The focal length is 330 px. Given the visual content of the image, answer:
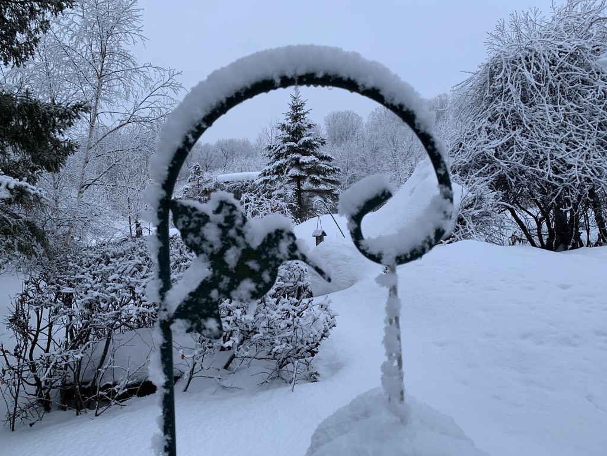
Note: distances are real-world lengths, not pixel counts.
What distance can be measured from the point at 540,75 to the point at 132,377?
7.54m

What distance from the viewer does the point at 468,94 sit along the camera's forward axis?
22.0 ft

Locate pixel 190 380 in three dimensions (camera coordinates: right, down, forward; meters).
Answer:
(-1.08, 1.46, 3.11)

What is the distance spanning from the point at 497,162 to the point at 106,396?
258 inches

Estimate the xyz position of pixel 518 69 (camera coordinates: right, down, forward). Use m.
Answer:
(3.78, -2.78, 5.72)

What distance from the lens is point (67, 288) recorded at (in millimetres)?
3172

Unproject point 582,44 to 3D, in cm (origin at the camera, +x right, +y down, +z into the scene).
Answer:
(468, -307, 546)

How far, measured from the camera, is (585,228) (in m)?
6.35

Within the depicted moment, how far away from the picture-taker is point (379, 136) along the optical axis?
2761cm

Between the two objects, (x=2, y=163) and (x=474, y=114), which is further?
(x=474, y=114)

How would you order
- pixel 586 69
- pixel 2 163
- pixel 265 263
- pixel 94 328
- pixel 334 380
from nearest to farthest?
pixel 265 263 → pixel 334 380 → pixel 94 328 → pixel 2 163 → pixel 586 69

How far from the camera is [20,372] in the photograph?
2986mm

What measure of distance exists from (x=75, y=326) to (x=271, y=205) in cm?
425

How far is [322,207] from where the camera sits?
49.3 feet

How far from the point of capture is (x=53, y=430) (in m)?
2.57

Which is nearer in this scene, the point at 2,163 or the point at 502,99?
the point at 2,163

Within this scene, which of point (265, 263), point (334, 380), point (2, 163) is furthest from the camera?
point (2, 163)

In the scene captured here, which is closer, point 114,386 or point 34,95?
point 114,386

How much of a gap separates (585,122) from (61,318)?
25.1 feet

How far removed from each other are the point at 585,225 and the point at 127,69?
362 inches

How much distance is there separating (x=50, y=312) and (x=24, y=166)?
2763mm

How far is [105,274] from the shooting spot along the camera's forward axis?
138 inches

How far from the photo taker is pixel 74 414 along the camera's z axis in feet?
10.4
